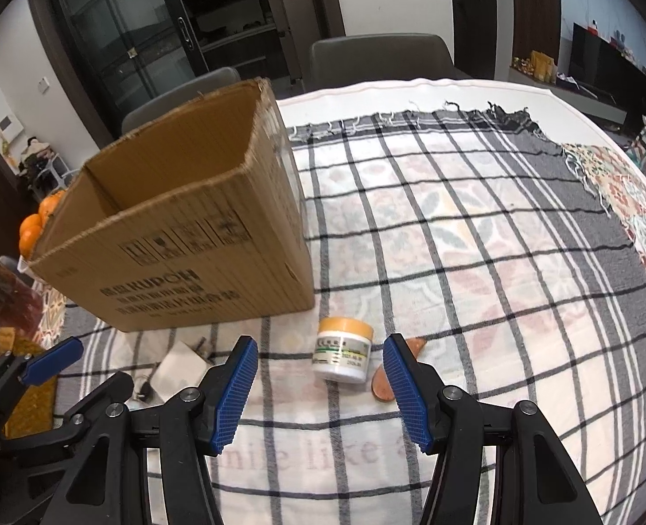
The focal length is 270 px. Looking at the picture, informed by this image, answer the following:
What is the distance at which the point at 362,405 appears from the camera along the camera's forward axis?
7.00 inches

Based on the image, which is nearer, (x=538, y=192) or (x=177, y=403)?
(x=177, y=403)

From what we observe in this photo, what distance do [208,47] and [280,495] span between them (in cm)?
350.2

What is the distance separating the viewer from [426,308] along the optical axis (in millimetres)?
211

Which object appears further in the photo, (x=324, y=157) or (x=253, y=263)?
(x=324, y=157)

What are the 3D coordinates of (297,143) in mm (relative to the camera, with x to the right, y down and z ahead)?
(-38, -183, 390)

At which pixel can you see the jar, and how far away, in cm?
(344, 351), 16.7 cm

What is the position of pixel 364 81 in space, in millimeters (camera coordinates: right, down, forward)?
(99, -426, 536)

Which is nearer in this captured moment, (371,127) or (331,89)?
(371,127)

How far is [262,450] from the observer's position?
16.7 cm

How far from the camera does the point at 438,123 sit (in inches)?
14.60

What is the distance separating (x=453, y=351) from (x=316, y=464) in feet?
0.437

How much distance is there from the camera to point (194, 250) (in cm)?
14.1

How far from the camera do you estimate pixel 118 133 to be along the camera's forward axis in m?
1.240

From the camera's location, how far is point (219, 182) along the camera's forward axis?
108 mm

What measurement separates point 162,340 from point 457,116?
533 millimetres

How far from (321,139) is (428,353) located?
330mm

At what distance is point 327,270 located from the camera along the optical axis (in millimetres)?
248

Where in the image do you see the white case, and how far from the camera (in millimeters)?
(180, 364), 195 millimeters
